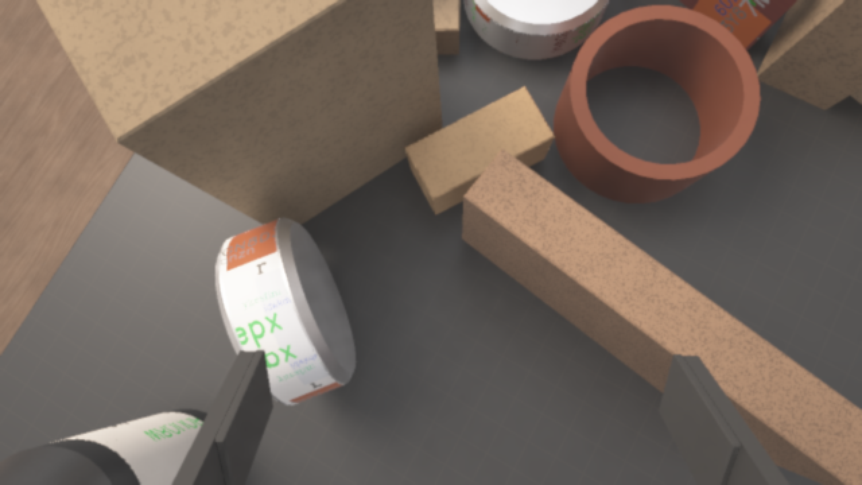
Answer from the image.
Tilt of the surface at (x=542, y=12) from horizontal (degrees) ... 0
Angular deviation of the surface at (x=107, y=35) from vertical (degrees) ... 90
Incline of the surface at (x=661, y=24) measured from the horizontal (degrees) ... 87
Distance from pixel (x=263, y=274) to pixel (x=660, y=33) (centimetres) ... 23.4
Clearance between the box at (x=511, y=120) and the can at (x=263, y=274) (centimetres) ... 6.5
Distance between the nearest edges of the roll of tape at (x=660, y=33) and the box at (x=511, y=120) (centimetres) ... 1.0
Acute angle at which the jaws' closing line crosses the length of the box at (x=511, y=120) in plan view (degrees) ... 28
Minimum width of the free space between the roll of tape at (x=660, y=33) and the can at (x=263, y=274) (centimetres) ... 14.5
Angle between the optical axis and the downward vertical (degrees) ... 10
